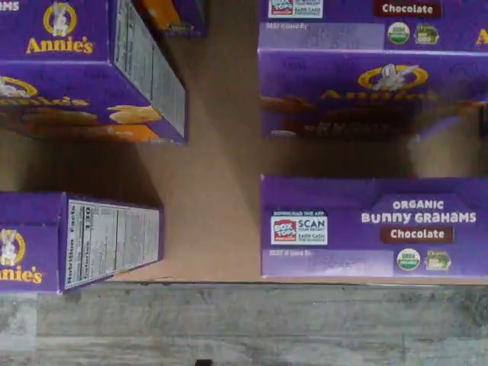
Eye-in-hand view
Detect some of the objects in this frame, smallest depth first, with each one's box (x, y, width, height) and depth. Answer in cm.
1. purple snack box: [262, 177, 226, 105], 19.9 cm
2. purple snack box: [0, 192, 164, 101], 20.8 cm
3. purple snack box: [0, 0, 186, 143], 22.2 cm
4. purple snack box: [258, 0, 230, 138], 22.7 cm

